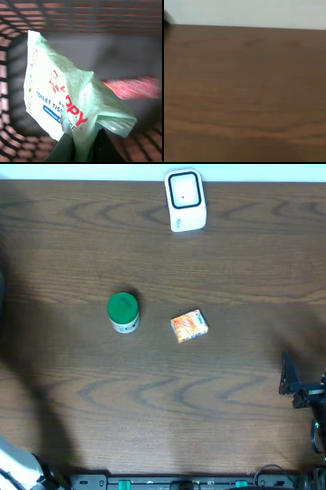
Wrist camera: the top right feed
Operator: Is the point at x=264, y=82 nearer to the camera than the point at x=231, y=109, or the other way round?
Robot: point at x=231, y=109
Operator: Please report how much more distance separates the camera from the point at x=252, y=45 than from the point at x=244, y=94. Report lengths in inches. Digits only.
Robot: 5.3
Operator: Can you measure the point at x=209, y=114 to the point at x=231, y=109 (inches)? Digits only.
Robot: 1.3
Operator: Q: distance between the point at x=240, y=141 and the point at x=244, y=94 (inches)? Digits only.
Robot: 3.5
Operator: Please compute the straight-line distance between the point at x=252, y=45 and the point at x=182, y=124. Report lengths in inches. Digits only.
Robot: 9.8
